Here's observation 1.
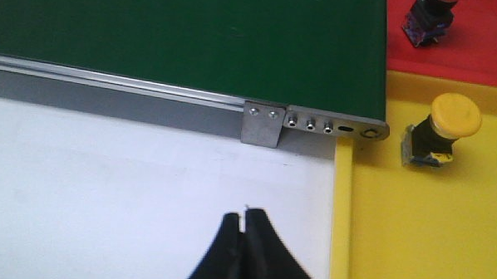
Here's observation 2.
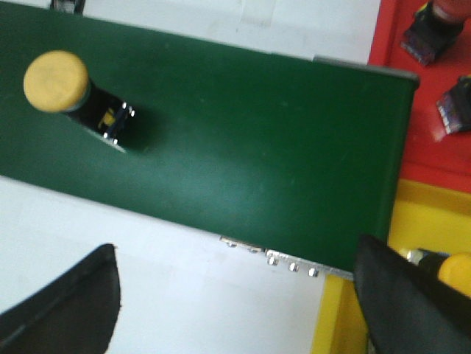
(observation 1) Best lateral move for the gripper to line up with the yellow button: right.
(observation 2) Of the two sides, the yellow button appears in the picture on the left.
